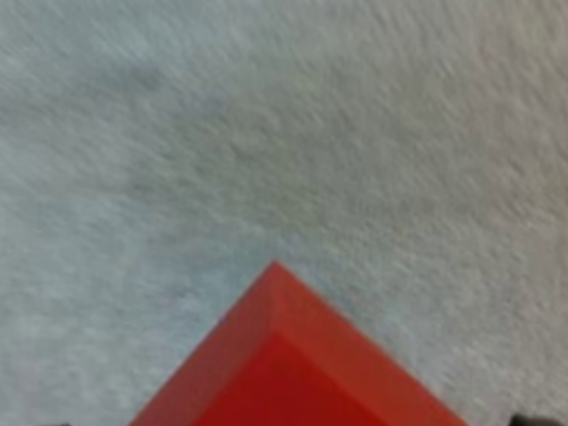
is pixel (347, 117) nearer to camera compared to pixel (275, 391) no
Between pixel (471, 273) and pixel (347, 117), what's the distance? The actual distance between pixel (471, 273) and pixel (347, 117) is close to 5.9 cm.
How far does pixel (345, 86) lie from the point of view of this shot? The camera is separated from pixel (345, 86) by 25.8 cm.
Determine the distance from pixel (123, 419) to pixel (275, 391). The real-world distance between pixel (123, 419) and pixel (275, 391) is approximately 17.0 cm.
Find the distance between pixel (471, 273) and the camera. Pixel (471, 273) is at a depth of 26.7 cm.
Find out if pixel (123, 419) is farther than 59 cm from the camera no
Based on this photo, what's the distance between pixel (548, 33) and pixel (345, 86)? From pixel (548, 33) to pixel (345, 86) it is 6.0 cm.
